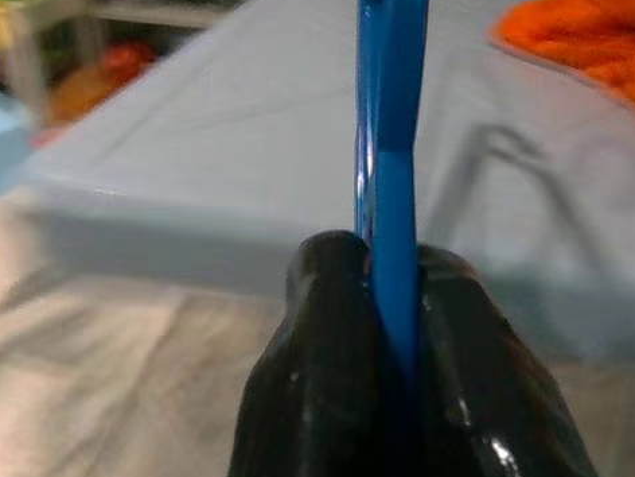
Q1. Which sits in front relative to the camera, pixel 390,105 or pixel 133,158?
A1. pixel 390,105

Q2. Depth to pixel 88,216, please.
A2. approximately 23 centimeters

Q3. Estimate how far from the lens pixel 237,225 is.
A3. approximately 22 centimeters

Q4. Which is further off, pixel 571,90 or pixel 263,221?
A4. pixel 571,90

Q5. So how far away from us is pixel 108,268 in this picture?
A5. approximately 24 centimeters

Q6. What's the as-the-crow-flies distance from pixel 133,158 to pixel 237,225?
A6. approximately 6 centimeters

